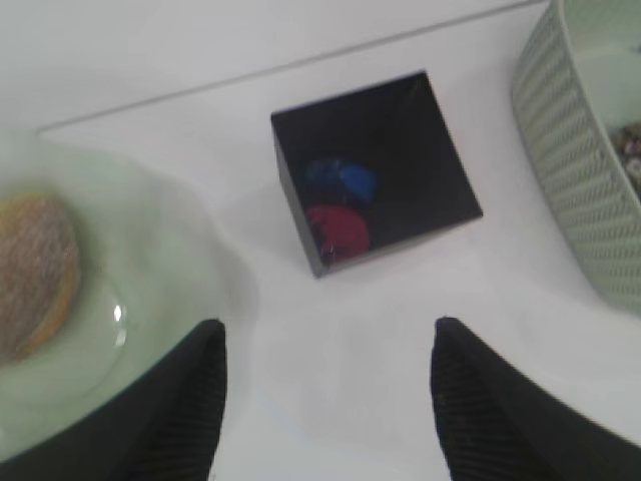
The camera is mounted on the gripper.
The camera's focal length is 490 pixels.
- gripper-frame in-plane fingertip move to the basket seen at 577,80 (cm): 11.8 right, then 5.2 up
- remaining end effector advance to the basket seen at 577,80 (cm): 14.4
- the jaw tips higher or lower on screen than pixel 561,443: higher
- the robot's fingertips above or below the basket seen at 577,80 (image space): below
